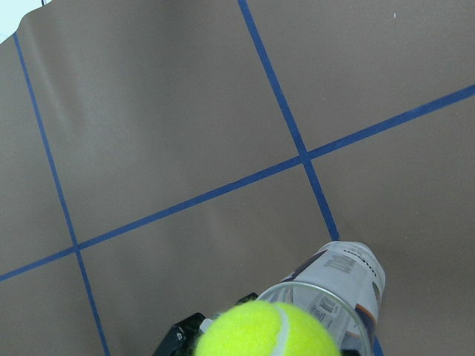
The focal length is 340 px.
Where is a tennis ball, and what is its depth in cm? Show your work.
Location: (260, 328)
Edge pixels: (208, 328), (324, 328)
Apparent span = 324 - 208 = 116 px
Actual span: about 5.0 cm
Distance = focal length * actual span / apparent span = 340 * 5.0 / 116 = 14.7 cm
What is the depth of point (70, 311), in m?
0.567
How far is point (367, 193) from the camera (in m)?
0.378
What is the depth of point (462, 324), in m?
0.346
